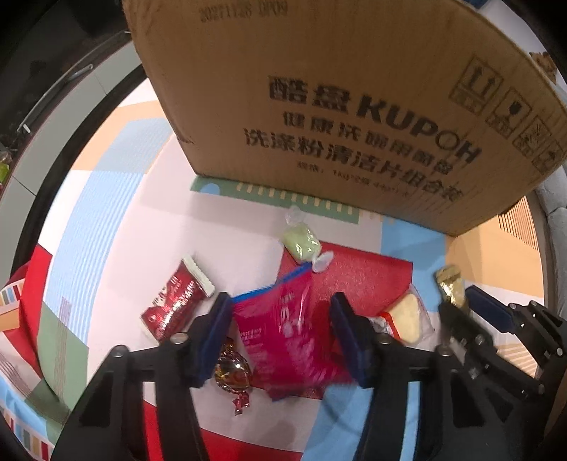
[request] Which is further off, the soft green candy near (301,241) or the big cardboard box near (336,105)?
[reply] The soft green candy is the farther one.
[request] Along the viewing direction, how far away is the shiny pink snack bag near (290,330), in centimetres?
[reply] It's 9.5 centimetres away.
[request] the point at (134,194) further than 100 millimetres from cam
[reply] yes
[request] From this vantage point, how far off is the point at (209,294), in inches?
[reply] It's roughly 4.8 inches from the lens.
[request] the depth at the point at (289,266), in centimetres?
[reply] Depth: 14.2 centimetres.
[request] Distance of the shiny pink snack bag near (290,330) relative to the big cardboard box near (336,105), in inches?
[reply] Straight line: 4.0 inches.
